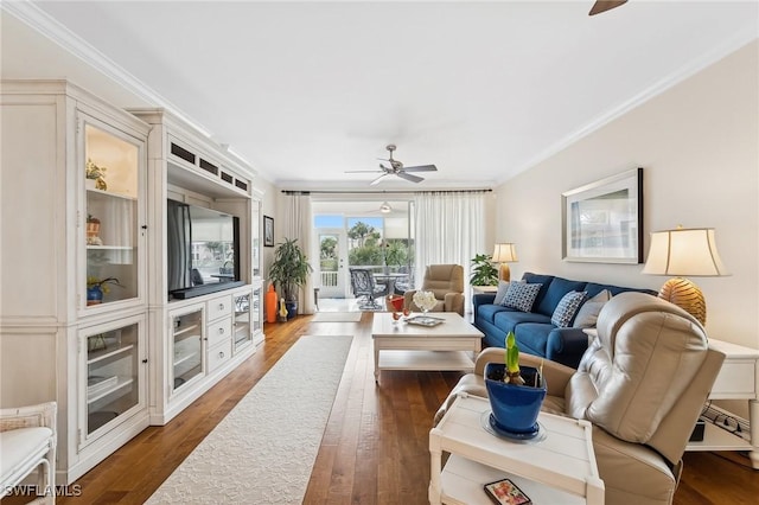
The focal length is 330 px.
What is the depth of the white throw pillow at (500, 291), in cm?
441.0
